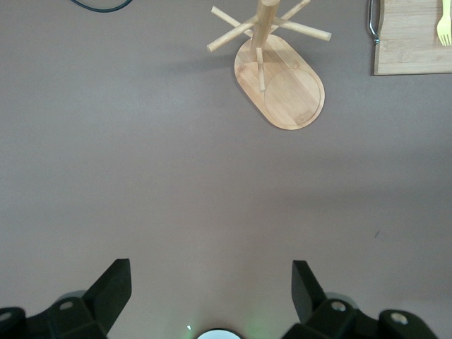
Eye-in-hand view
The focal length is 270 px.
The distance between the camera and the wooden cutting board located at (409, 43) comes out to 54.8 cm.
